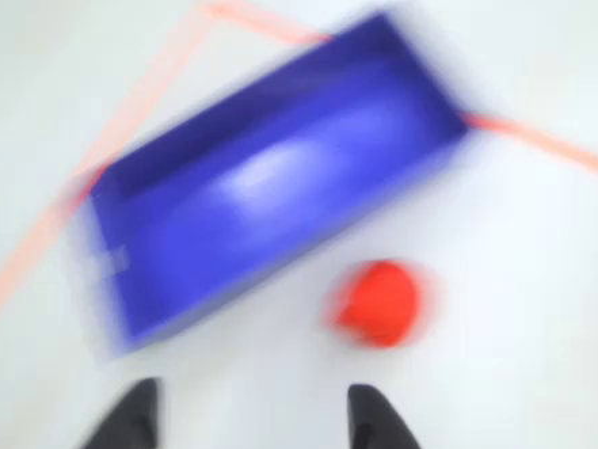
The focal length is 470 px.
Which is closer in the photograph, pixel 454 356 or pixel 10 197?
pixel 454 356

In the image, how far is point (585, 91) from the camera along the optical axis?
0.367 meters

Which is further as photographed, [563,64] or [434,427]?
[563,64]

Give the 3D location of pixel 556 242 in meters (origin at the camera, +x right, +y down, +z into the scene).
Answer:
(0.162, 0.012, 0.314)

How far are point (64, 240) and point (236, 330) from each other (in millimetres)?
173

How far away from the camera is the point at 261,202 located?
350mm

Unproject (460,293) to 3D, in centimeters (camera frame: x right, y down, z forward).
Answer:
(10.2, 4.4, 30.6)

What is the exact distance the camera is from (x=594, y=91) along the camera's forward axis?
365 mm

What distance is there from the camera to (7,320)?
13.59 inches

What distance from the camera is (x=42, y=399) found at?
308 mm

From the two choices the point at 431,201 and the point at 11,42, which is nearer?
the point at 431,201

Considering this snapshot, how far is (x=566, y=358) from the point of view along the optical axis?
27.6 cm

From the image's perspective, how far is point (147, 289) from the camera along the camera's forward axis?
0.327 m

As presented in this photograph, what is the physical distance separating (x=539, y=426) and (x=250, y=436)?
0.161m

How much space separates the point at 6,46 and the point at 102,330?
337 millimetres

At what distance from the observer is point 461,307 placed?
11.83 inches

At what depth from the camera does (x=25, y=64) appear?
462 mm

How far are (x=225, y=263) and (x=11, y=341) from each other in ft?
0.577

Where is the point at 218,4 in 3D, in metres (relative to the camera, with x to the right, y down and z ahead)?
(-0.075, -0.203, 0.449)

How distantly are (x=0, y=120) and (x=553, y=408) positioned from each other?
499 millimetres

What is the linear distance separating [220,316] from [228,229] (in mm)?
64
